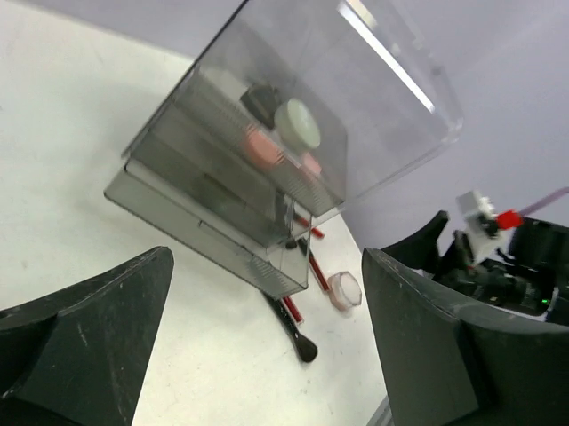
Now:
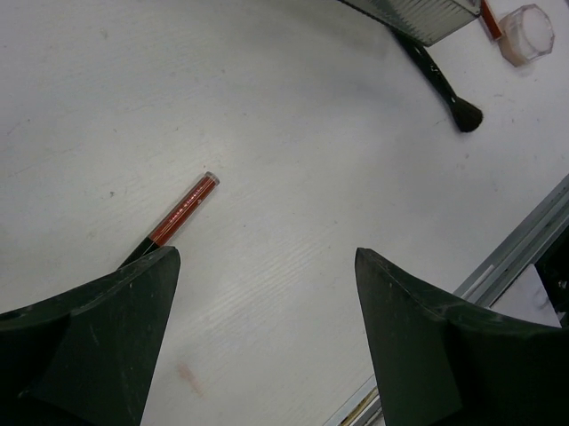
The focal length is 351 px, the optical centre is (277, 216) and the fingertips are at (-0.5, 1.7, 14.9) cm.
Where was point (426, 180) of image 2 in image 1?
[276, 405]
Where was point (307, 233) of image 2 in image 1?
out of view
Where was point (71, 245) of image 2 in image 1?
out of view
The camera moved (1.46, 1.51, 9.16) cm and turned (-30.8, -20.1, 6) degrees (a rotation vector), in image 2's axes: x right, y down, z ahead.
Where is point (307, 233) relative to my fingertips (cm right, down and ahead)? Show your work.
Same point in image 1: out of view, so can't triangulate
Depth ≈ 29.8 cm
Right of the camera = (x - centre x) × depth / focal length = (307 - 277) × 29.8 / 351 = 2.5 cm
Down from the camera = (y - centre y) × depth / focal length = (233 - 216) × 29.8 / 351 = 1.4 cm
From the fingertips = (right, down, depth) - fingertips = (2.5, 1.4, 29.8) - (-0.5, 1.7, 14.9) = (3.0, -0.3, 14.9) cm
Between the fingers? no
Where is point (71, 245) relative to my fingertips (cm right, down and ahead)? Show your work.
Same point in image 1: out of view, so can't triangulate
Depth ≈ 22.9 cm
Right of the camera ≈ -13.6 cm
Down from the camera ≈ 1.9 cm
From the fingertips = (right, down, depth) - fingertips = (-13.6, 1.9, 22.9) - (-0.5, 1.7, 14.9) = (-13.1, 0.2, 8.0) cm
Between the fingers? no
